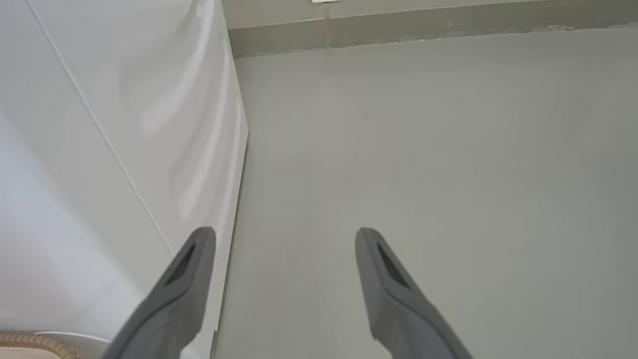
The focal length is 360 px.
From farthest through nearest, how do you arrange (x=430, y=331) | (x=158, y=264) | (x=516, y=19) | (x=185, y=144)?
(x=516, y=19) > (x=185, y=144) > (x=158, y=264) > (x=430, y=331)

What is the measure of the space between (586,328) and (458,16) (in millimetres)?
716

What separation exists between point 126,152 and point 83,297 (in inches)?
4.55

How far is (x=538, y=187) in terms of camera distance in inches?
22.20

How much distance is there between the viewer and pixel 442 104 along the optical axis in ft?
2.358

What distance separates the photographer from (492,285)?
456 millimetres

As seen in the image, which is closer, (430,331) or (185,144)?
(430,331)

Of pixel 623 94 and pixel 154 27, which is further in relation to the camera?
pixel 623 94

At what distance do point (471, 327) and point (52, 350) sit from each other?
42.3cm

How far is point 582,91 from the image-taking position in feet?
2.365

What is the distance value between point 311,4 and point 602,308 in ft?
2.759

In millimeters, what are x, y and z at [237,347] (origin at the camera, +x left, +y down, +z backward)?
(96, 199, -406)

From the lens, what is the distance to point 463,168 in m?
0.597

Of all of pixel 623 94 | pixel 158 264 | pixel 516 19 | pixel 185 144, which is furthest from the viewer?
pixel 516 19

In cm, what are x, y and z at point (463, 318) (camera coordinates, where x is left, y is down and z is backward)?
(-16.4, 16.1, -42.6)

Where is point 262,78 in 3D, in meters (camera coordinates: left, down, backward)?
(0.132, -0.236, -0.822)

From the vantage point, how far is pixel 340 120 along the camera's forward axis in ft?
2.296

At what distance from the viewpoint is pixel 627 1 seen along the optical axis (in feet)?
2.822

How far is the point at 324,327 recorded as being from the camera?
0.422 meters

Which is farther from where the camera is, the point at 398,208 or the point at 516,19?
the point at 516,19

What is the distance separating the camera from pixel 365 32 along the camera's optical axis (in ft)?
2.903

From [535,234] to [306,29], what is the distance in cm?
65.5

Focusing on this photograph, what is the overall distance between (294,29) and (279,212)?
20.83 inches
